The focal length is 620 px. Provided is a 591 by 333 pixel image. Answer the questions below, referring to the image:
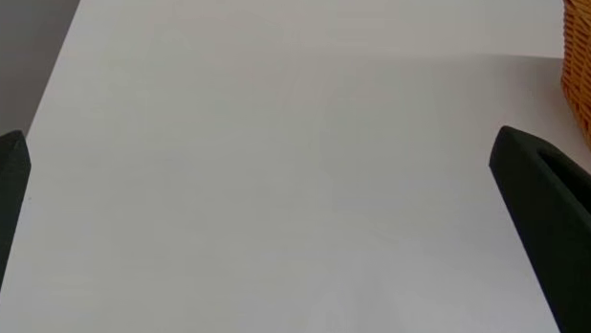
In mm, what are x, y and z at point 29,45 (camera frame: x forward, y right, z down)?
(791, -356, -162)

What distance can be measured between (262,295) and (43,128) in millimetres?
186

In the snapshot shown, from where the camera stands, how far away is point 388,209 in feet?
1.271

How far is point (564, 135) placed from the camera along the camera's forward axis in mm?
464

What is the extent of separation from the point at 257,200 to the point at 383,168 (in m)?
0.089

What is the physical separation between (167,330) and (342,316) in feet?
0.300

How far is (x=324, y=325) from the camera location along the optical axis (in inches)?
12.67

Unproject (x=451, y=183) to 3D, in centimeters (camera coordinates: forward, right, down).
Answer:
(41.3, 10.0, 1.1)

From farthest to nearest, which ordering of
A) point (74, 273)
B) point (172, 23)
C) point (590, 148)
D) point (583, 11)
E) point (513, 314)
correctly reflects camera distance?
point (172, 23) > point (590, 148) > point (583, 11) > point (513, 314) > point (74, 273)

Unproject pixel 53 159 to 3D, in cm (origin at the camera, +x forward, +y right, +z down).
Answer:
(37.4, -15.3, -0.5)

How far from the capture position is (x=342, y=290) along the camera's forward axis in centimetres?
34.0

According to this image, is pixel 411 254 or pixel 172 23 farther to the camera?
pixel 172 23

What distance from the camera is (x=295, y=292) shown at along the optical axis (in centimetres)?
33.3

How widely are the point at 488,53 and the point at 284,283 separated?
0.974 ft

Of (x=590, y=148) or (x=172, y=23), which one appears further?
(x=172, y=23)

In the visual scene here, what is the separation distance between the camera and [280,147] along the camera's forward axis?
16.26 inches

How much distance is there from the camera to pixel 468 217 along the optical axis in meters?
0.392

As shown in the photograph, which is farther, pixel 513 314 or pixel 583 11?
pixel 583 11

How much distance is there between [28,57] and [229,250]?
0.596 meters

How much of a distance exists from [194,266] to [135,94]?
0.506 feet

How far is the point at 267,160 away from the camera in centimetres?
40.2

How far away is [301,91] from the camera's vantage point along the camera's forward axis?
459 mm

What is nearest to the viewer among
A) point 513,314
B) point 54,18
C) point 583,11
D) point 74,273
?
point 74,273
